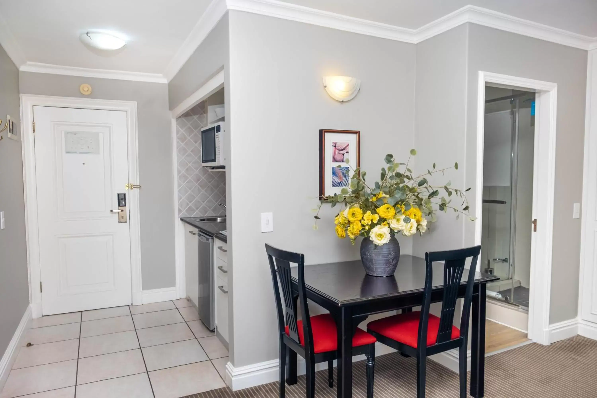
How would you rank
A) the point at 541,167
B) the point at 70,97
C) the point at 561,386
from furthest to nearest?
the point at 70,97, the point at 541,167, the point at 561,386

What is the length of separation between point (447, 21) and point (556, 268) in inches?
80.1

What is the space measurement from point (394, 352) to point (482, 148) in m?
1.58

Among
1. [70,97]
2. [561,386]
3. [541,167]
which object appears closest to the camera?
[561,386]

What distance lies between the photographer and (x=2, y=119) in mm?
2922

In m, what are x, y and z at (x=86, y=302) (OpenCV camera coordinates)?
(-2.09, 1.02, 4.04)

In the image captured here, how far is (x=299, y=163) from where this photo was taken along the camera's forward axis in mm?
2645

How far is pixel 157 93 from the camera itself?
13.8 feet

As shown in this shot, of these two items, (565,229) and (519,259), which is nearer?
(565,229)

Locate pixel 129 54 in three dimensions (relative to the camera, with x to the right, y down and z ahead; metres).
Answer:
(-1.42, -1.21, 3.42)

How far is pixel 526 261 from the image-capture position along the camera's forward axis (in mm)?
4062

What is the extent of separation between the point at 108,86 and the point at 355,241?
9.50 feet

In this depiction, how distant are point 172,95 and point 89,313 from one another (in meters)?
2.27

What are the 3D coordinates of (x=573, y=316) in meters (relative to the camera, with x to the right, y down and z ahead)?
(2.21, 0.95, 3.29)

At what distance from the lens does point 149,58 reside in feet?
11.7

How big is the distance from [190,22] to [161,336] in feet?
7.95

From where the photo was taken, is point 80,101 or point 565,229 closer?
point 565,229

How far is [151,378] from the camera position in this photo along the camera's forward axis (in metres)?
2.66

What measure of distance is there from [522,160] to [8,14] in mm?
4304

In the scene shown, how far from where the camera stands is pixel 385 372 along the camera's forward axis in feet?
8.97

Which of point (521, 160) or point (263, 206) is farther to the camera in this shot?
point (521, 160)

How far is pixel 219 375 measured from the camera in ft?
8.85

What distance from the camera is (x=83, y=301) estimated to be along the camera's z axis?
403 centimetres
